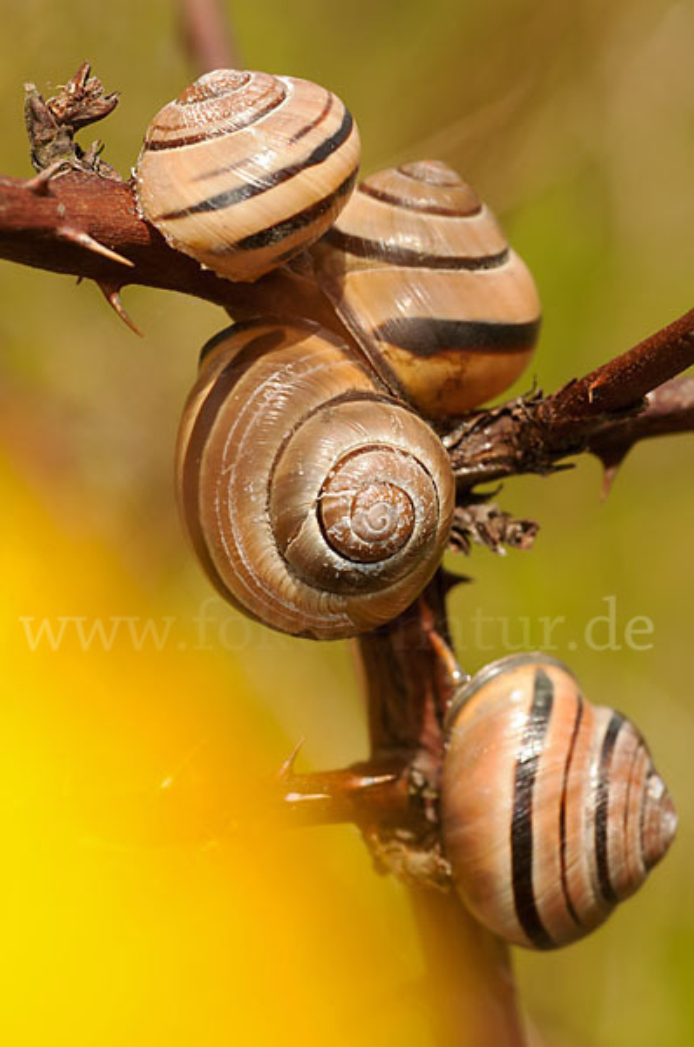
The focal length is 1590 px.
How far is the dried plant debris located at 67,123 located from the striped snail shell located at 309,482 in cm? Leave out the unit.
2.7

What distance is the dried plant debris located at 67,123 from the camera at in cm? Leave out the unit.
9.9

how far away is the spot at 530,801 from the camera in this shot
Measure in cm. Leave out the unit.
11.5

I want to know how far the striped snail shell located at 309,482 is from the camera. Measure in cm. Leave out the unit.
10.4

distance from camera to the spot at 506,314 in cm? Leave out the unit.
11.3

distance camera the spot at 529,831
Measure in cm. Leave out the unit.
11.5

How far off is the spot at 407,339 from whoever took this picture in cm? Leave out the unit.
11.0

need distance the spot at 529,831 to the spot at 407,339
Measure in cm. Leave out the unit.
3.6

